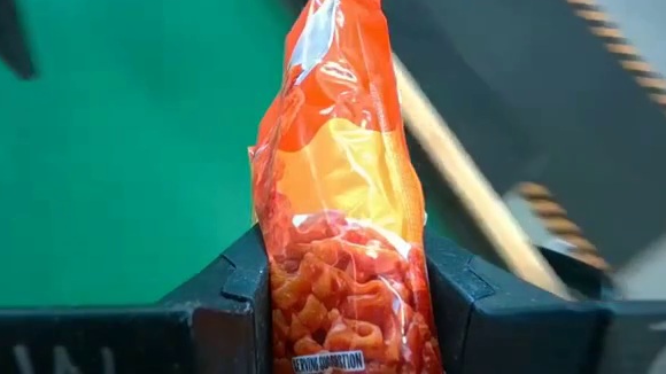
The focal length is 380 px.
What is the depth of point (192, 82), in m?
0.316
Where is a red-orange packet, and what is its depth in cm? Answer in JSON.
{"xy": [339, 205], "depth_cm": 7.6}
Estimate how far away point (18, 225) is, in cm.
32.1
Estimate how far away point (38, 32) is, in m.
0.330
